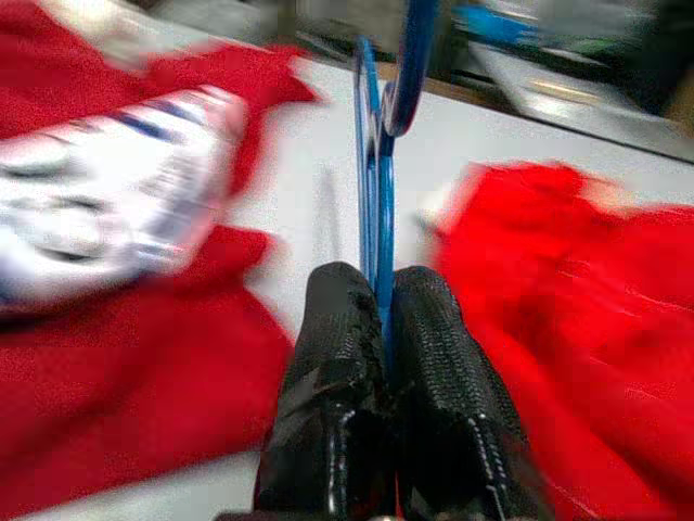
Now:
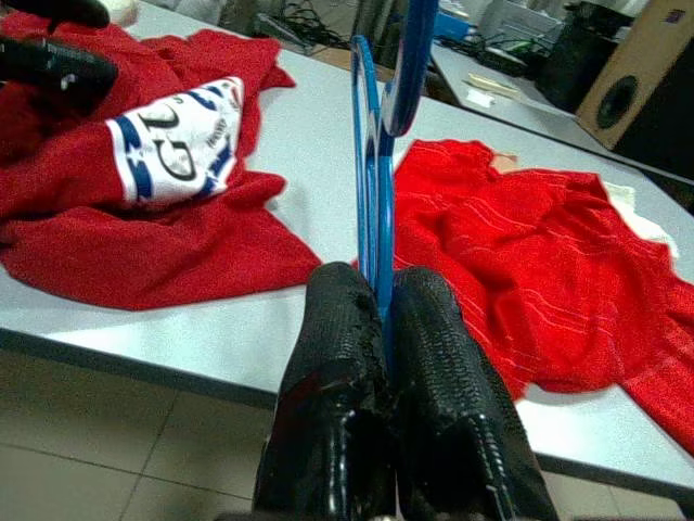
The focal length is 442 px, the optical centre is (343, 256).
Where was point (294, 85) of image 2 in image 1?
[320, 100]
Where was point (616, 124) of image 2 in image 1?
out of view
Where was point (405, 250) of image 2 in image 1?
hidden
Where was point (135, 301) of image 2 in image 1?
out of view
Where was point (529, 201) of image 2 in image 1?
[672, 261]
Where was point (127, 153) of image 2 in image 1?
out of view
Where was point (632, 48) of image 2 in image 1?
out of view
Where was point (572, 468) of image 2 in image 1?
out of view
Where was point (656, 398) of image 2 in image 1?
out of view
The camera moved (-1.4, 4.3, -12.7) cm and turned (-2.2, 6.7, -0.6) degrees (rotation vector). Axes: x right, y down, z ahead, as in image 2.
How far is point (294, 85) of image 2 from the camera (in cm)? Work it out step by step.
Same point in image 1: (320, 100)
Lens distortion: small
Corrected for the turn = (320, 100) rotated by (2.2, -6.7, 0.6) degrees = (269, 78)
Parallax in x = 269 - 294 = -25 px
Pixels from centre = 269 - 343 = -74 px
Depth = (focal length * move right - pixels from centre * move ahead) / parallax = (442 * (-1.4) - (-74) * (-12.7)) / (-25) = (-618.8 - 939.8) / (-25) = -1558.6 / (-25) = 62.3 cm
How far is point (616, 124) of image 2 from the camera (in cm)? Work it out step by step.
Same point in image 1: out of view, so can't triangulate
Depth ≈ 90.8 cm
